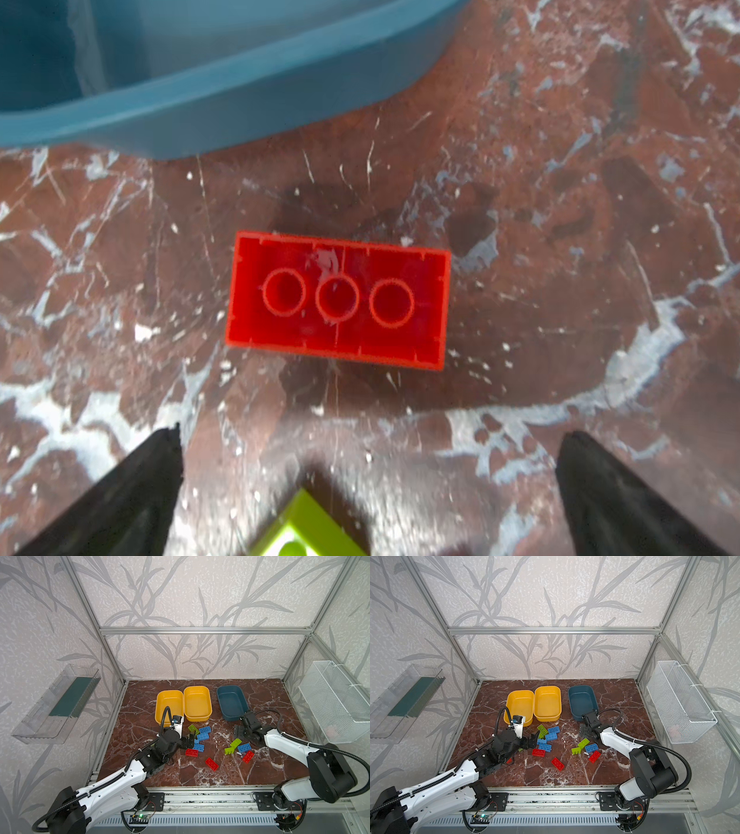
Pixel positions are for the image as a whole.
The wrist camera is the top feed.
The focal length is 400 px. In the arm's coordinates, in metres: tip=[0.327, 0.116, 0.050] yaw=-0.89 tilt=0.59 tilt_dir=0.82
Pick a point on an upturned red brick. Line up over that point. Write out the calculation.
Upturned red brick: at (338, 302)
Where the gripper would land: (371, 394)
Gap right in the picture ≈ -0.008 m
Gap up in the picture ≈ 0.031 m
Picture right, in the arm's axes = (cos(yaw), sin(yaw)) = (cos(-0.89), sin(-0.89)) = (0.629, -0.777)
Picture up, in the arm's axes = (-sin(yaw), cos(yaw)) = (0.777, 0.629)
Move = gap right × picture right + gap up × picture up = -0.008 × (0.629, -0.777) + 0.031 × (0.777, 0.629) = (0.019, 0.026) m
Target = tip + move = (0.327, 0.116) + (0.019, 0.026) = (0.346, 0.142) m
Distance to move = √(0.019² + 0.026²) = 0.032 m
Lined up before moving (within 0.02 m)? 0.032 ≥ 0.02, so no
